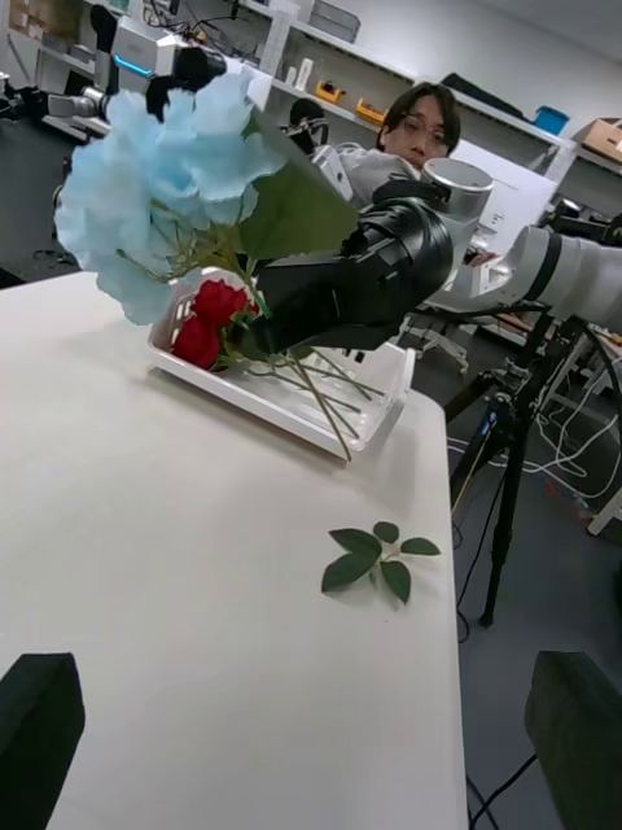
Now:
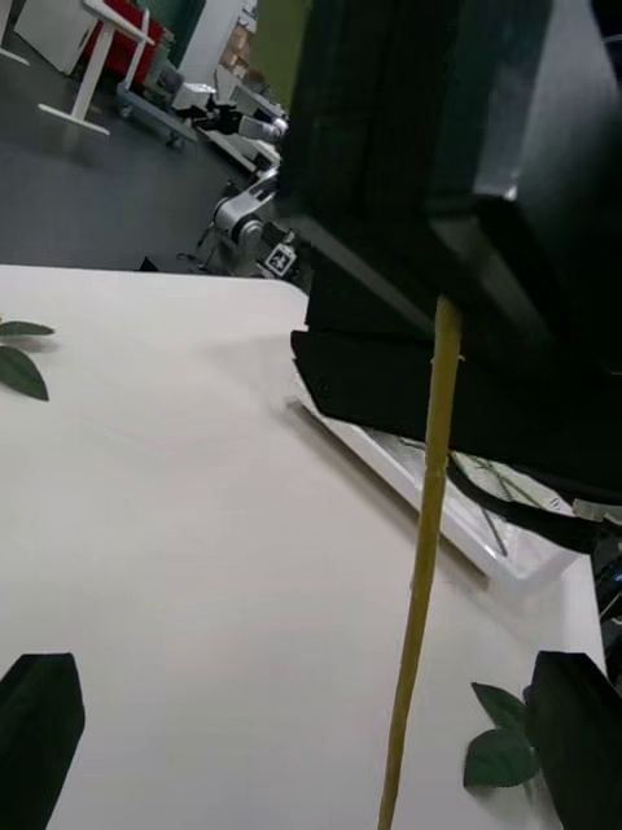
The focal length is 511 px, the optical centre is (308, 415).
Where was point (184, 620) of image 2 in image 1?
[87, 545]
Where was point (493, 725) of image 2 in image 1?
[345, 552]
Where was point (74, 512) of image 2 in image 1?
out of view
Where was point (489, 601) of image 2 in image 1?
[346, 474]
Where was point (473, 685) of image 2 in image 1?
[330, 532]
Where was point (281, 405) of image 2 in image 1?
[143, 373]
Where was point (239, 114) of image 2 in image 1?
[43, 94]
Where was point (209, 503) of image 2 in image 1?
[91, 464]
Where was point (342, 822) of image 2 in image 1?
[229, 630]
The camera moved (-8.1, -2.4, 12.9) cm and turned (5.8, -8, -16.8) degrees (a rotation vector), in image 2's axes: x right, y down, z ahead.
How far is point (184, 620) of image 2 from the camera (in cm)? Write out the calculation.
In image 1: (87, 545)
Lens distortion: small
Without the rotation = (87, 545) rotated by (-5.8, 8, 16.8) degrees = (128, 534)
Shift in y = 534 - 620 = -86 px
Pixels from centre = 534 - 415 = 119 px
Depth = (focal length * move down - pixels from centre * move ahead) / shift = (511 * (-2.4) - 119 * 12.9) / (-86) = (-1226.4 - 1535.1) / (-86) = -2761.5 / (-86) = 32.1 cm
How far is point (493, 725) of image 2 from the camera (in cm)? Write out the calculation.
In image 1: (345, 552)
Lens distortion: small
Without the rotation = (345, 552) rotated by (-5.8, 8, 16.8) degrees = (368, 627)
Shift in x = 368 - 493 = -125 px
Pixels from centre = 368 - 308 = 60 px
Depth = (focal length * move right - pixels from centre * move ahead) / shift = (511 * (-8.1) - 60 * 12.9) / (-125) = (-4139.1 - 774) / (-125) = -4913.1 / (-125) = 39.3 cm
